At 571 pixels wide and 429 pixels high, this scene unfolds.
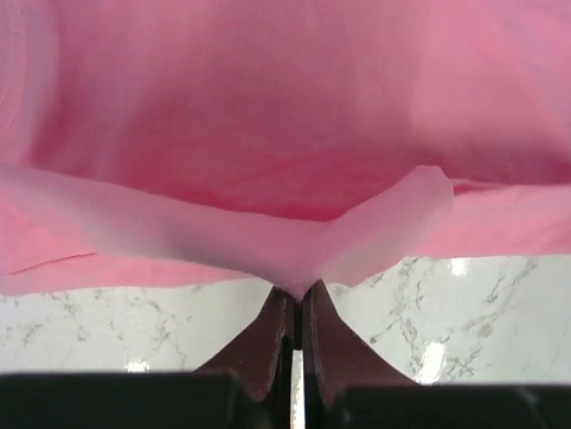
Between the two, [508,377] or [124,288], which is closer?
[124,288]

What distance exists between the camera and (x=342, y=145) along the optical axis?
273 millimetres

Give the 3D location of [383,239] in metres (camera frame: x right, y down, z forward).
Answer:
(0.053, 0.014, 0.248)

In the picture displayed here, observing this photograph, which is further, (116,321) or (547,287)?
(547,287)

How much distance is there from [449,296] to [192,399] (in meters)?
0.336

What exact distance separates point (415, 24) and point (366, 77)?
39mm

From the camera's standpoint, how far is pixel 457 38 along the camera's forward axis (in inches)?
10.43

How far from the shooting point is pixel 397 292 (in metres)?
0.328

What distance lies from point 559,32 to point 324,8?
0.478 ft

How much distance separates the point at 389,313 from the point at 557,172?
14.9 centimetres

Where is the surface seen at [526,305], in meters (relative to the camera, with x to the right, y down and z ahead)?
(0.191, 0.072, 0.356)

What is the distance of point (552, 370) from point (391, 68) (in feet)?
1.018

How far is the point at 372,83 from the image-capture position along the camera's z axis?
10.39 inches

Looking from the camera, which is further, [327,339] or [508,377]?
[508,377]

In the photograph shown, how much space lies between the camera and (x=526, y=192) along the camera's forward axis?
28.9 centimetres

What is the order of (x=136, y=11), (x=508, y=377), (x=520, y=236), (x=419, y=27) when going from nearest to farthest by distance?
(x=136, y=11)
(x=419, y=27)
(x=520, y=236)
(x=508, y=377)

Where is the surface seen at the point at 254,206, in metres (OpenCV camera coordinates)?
(-0.017, -0.004, 0.257)

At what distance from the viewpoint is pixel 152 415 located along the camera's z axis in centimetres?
3.2

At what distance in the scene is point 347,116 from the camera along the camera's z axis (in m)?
0.268

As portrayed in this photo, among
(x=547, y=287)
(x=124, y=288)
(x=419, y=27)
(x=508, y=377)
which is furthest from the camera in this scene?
(x=508, y=377)

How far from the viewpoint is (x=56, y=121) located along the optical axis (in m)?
0.242

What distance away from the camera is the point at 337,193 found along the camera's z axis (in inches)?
10.60

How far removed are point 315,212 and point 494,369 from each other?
9.24 inches
